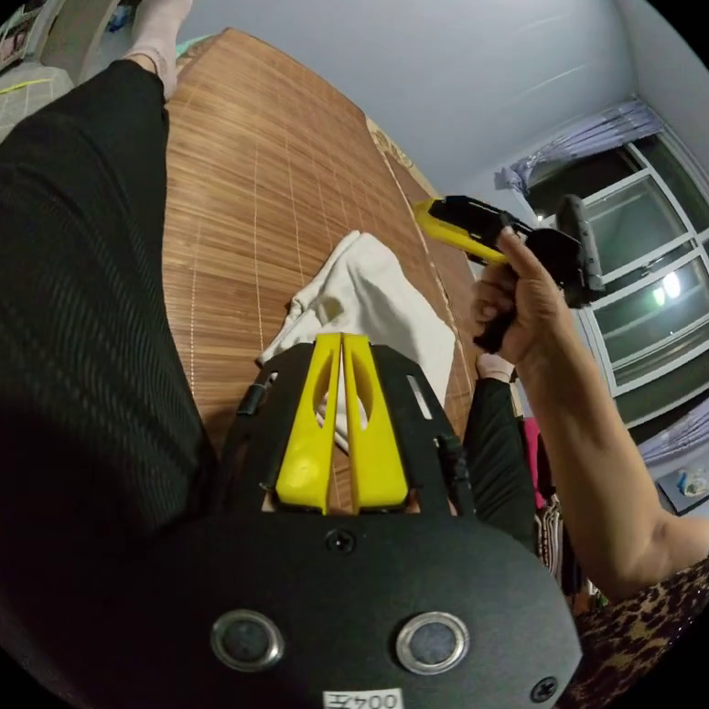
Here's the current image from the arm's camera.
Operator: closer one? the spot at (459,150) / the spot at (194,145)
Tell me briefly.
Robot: The spot at (194,145) is in front.
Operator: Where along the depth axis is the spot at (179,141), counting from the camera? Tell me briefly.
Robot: Close to 22.9 centimetres.
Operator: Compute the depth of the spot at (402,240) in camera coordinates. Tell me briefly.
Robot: Estimated at 68.1 centimetres.
